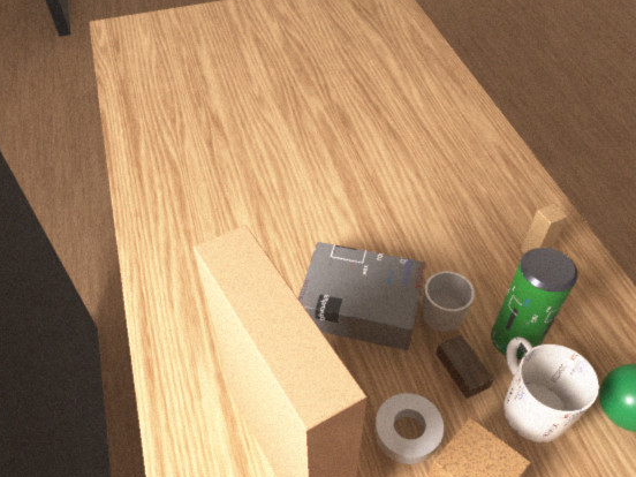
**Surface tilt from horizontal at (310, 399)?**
Approximately 0°.

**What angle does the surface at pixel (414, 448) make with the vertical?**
Approximately 90°.

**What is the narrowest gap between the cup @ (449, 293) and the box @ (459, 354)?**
Approximately 16mm.

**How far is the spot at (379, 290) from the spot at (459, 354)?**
Approximately 107mm.

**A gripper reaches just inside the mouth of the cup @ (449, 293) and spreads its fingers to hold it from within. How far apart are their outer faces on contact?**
Approximately 48mm.

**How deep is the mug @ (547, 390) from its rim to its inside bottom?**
Approximately 73mm.

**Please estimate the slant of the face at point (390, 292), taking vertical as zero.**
Approximately 90°.

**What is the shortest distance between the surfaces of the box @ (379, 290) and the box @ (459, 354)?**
Approximately 29mm.

